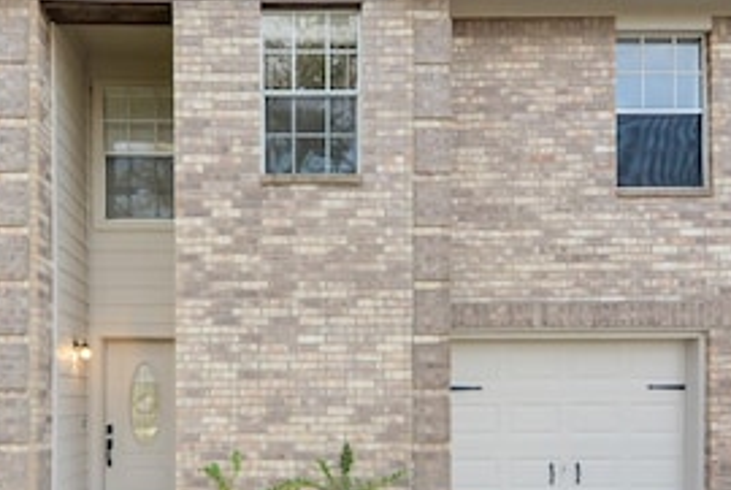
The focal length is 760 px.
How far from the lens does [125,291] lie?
869 centimetres

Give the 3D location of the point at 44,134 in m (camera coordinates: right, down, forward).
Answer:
(-3.10, -1.06, 7.11)

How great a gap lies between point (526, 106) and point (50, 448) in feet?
19.4

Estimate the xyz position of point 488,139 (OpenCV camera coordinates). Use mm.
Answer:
(1203, -1043, 8162)

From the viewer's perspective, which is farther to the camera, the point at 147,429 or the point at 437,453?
the point at 147,429

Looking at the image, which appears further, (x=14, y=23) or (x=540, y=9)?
(x=540, y=9)

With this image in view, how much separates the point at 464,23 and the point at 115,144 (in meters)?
4.13

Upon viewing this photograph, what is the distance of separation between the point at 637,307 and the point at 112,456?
6.04 m

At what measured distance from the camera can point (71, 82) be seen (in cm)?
803

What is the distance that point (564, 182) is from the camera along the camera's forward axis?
323 inches

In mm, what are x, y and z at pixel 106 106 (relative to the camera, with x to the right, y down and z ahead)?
(-3080, -1618, 8849)

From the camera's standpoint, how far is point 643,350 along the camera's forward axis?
821 centimetres

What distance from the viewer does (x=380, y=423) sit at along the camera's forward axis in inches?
271

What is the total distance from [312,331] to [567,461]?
3076 millimetres

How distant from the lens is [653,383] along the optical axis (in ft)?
26.9

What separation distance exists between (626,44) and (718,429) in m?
4.02

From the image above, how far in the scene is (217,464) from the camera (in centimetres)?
662

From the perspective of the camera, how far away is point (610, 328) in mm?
7982

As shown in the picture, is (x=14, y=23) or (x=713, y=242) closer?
(x=14, y=23)

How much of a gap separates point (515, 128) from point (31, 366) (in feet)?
17.5

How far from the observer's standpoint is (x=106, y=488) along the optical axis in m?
8.52
